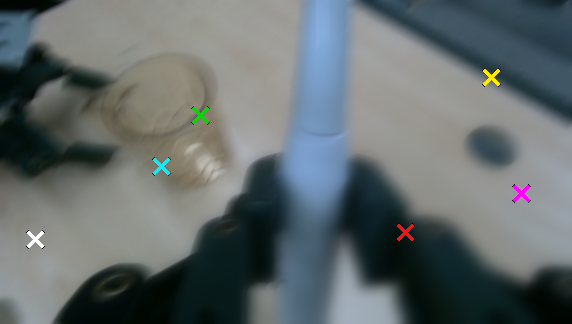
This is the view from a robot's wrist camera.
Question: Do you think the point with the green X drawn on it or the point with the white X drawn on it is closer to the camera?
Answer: the point with the green X drawn on it

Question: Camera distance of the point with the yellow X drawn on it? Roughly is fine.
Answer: 1124 millimeters

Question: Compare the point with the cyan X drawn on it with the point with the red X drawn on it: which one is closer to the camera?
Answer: the point with the red X drawn on it

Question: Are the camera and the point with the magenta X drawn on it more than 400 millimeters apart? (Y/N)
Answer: N

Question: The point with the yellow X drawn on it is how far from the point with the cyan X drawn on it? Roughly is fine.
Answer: 1308 millimeters

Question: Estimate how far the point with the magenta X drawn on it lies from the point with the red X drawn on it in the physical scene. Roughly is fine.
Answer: 290 millimeters

